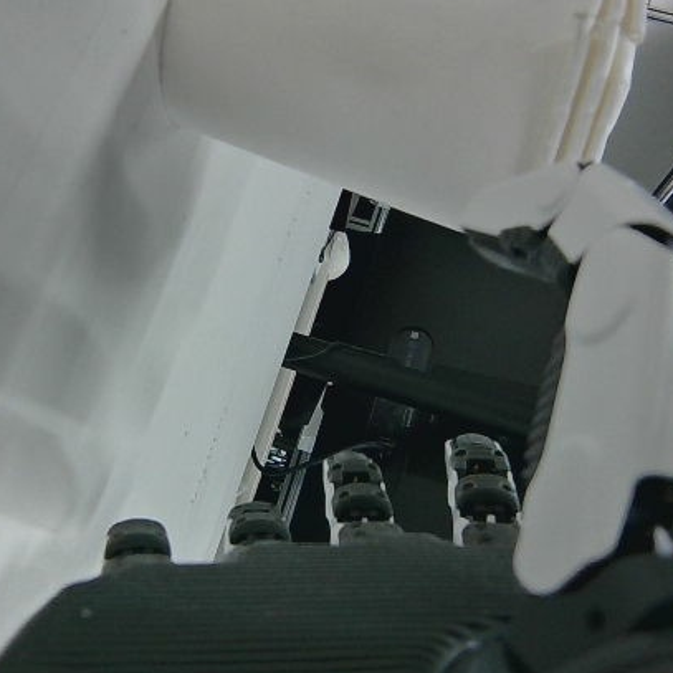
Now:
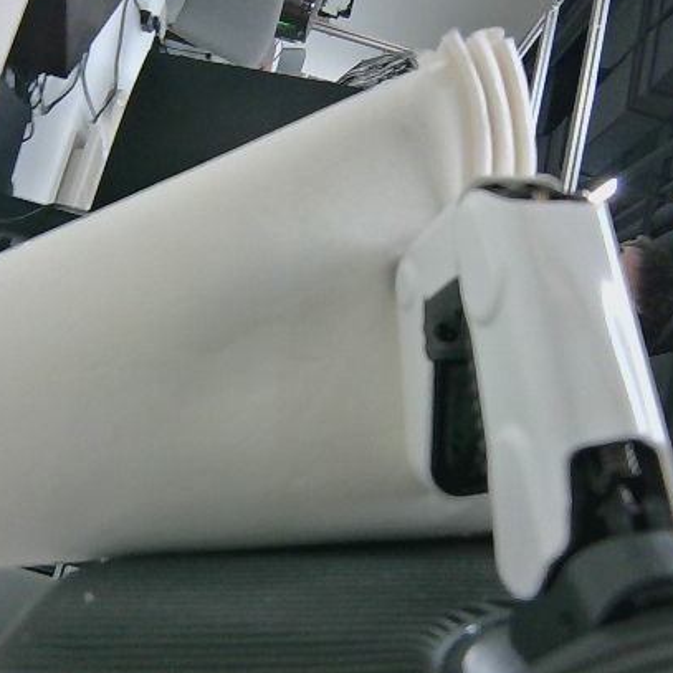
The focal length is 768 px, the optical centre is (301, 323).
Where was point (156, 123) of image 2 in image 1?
[402, 262]
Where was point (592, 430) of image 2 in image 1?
moved
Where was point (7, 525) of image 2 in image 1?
out of view
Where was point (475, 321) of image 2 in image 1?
moved
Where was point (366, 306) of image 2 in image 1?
out of view
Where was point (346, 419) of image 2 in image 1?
out of view
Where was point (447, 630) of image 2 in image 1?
on the gripper
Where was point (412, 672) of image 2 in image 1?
on the gripper
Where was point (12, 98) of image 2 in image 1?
hidden
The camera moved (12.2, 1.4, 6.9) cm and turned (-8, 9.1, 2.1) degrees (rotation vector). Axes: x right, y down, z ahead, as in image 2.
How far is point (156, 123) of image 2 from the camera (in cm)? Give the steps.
Same point in image 1: (402, 262)
Lens distortion: small
With the camera's turn undone = (402, 262) rotated by (8, -9.1, -2.1) degrees = (276, 151)
Shift in x = 276 - 156 = 120 px
Pixels from centre = 276 - 301 = -25 px
Depth = (focal length * move right - pixels from centre * move ahead) / shift = (768 * 12.2 - (-25) * 6.9) / 120 = (9369.6 - (-172.5)) / 120 = 9542.1 / 120 = 79.5 cm
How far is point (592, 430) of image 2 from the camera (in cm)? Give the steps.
Same point in image 1: it moved, so can't triangulate
Estimated depth ~ 8.3 cm
